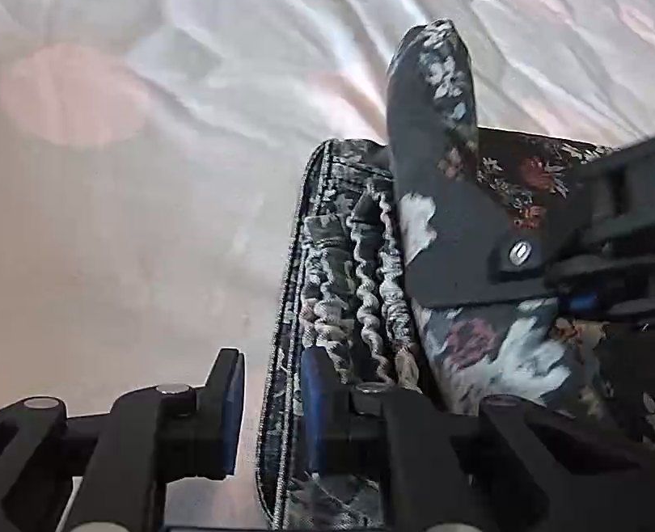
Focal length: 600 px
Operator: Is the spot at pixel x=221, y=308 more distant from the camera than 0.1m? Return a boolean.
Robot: True
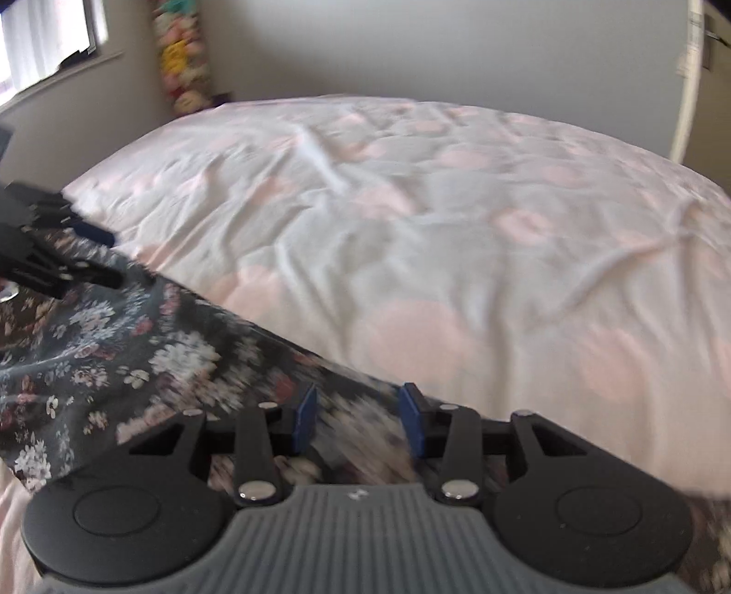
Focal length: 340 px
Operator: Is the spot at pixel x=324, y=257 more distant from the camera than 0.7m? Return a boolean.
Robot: False
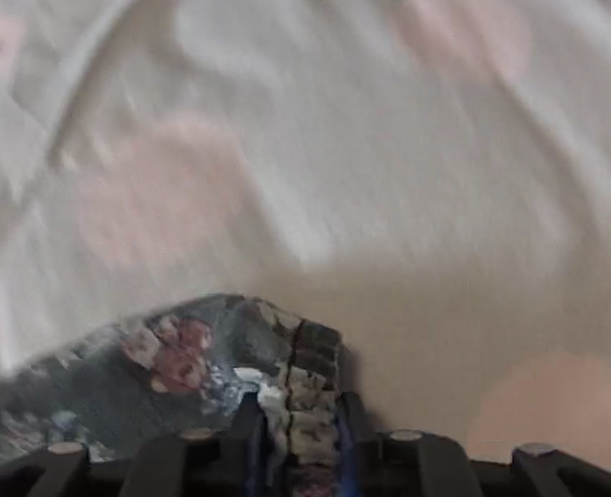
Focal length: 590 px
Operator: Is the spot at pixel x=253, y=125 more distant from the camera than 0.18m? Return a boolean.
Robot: True
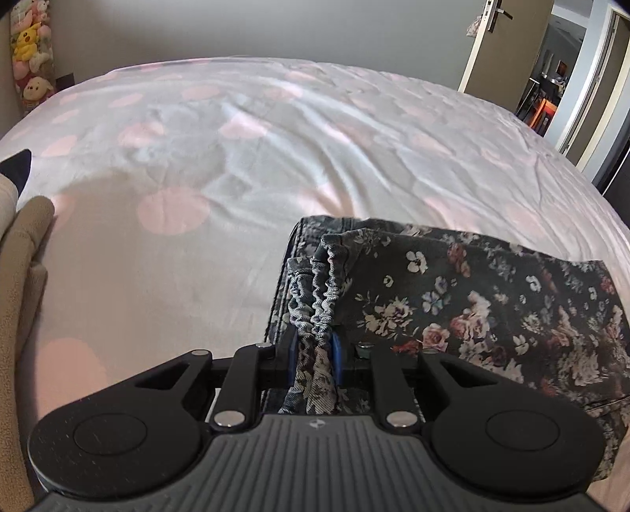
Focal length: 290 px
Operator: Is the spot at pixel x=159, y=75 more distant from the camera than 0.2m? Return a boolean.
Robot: True
